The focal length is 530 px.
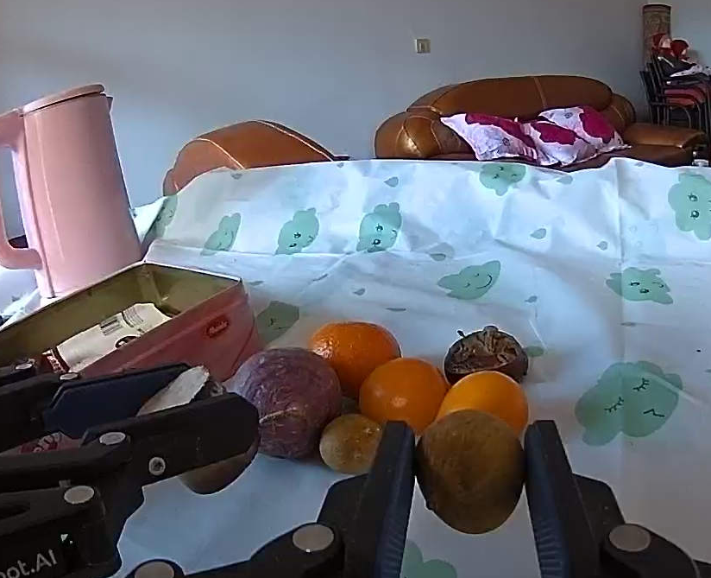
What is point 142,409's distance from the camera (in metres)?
0.167

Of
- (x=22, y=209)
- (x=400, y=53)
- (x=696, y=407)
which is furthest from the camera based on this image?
(x=400, y=53)

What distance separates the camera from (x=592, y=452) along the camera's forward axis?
0.629 ft

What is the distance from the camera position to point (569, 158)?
101.64 inches

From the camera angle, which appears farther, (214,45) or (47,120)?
(214,45)

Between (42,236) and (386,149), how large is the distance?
247.8cm

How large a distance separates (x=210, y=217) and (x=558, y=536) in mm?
574

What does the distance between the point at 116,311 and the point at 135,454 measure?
31.2cm

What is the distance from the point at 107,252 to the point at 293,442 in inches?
17.07

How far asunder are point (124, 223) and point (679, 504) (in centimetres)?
58.9

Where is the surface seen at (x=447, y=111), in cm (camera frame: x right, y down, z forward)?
(48.5, -99.3, 280.7)

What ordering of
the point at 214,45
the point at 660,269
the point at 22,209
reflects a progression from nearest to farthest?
the point at 660,269 → the point at 22,209 → the point at 214,45

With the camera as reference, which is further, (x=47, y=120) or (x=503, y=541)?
(x=47, y=120)

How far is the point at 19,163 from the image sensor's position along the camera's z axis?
1.592ft

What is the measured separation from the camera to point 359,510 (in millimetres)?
88

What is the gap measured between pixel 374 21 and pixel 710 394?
2980mm

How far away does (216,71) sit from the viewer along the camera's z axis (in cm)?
243.2

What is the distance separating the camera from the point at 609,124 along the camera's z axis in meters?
2.991

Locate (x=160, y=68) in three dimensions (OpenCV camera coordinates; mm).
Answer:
(-985, -1044, 2299)

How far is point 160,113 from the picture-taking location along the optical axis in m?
2.361

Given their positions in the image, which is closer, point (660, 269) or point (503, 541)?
point (503, 541)

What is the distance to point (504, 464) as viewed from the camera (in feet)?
0.345

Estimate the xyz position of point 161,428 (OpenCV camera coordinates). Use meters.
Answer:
(-0.053, 0.036, 0.132)
